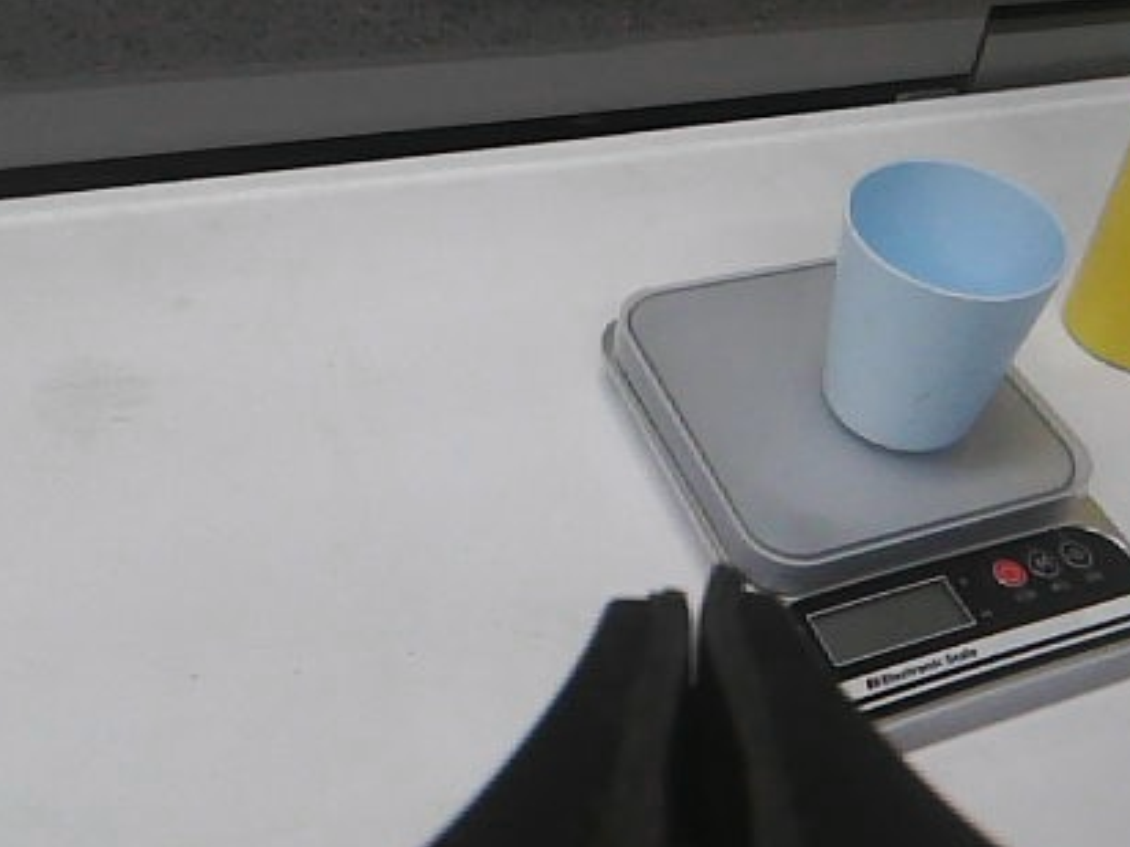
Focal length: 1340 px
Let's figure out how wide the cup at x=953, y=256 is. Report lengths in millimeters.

Looks like 65 millimeters.

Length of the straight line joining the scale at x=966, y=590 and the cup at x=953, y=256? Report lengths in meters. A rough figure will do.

That's roughly 0.12 meters.

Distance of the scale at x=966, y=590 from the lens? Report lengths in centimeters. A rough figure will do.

46 centimeters.

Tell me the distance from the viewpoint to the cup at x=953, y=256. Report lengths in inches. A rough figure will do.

Close to 19 inches.

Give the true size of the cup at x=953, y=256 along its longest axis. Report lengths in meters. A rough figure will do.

It comes to about 0.10 meters.

